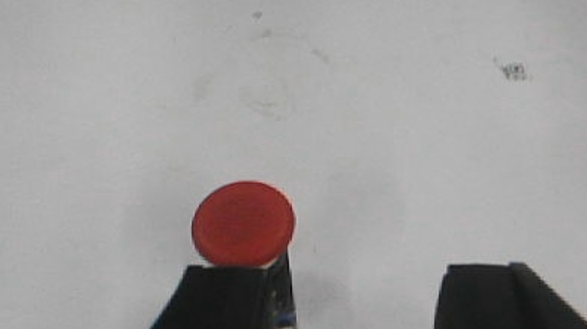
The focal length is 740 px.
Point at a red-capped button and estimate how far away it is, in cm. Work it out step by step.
Position in the image: (244, 222)
Opposite edges: (192, 224), (295, 224)
Apparent size = 295 − 192 = 103 px
Real size ≈ 3.8 cm
Depth = focal length × real size ÷ apparent size = 740 × 3.8 ÷ 103 = 27.3 cm
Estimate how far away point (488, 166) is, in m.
0.389
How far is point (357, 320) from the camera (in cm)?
33.2
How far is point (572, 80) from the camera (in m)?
0.432
